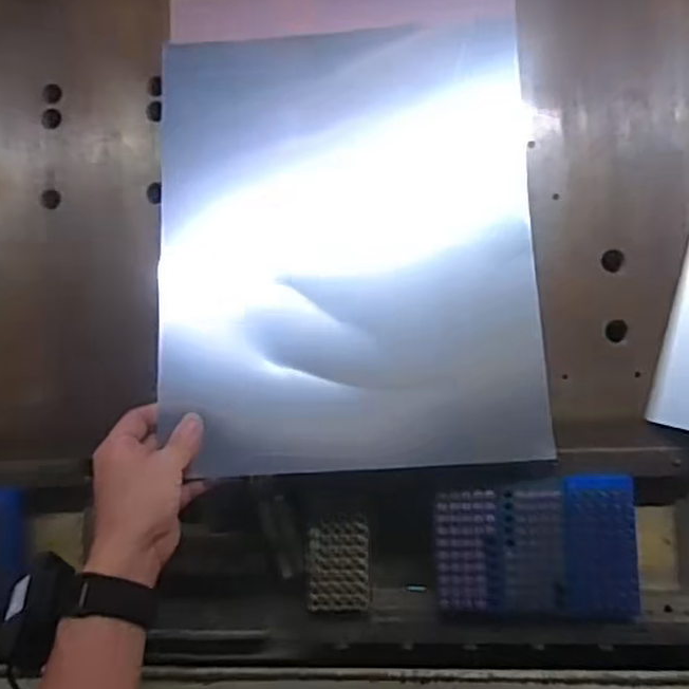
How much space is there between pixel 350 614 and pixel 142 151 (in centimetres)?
47.2

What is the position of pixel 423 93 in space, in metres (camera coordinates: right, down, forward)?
(0.073, -0.232, 0.674)

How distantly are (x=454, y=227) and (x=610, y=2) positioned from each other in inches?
10.26

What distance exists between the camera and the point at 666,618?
2.000 ft

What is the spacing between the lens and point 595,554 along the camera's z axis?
600 millimetres

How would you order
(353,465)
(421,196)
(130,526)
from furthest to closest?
(421,196)
(353,465)
(130,526)

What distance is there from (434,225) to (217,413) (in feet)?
0.826

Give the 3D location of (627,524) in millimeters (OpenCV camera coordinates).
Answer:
(232, 148, 597)

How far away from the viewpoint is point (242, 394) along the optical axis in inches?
23.56

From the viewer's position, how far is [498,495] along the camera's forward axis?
618mm

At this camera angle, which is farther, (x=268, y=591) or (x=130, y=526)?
(x=268, y=591)

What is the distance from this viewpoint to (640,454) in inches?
24.16

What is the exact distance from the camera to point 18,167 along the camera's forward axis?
71.0cm

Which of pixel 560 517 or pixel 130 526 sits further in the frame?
pixel 560 517

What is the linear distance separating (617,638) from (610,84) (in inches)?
18.97

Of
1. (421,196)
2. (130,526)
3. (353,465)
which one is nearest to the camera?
(130,526)

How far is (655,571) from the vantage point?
0.690 m

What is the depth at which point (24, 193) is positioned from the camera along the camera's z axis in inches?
27.89

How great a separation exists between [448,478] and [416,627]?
12.9 cm

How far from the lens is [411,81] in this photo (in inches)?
26.67

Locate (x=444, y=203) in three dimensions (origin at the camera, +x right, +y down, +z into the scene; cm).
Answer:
(9.0, -12.7, 65.7)

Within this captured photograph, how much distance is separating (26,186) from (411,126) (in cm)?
37.6

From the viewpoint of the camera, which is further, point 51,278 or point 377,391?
point 51,278
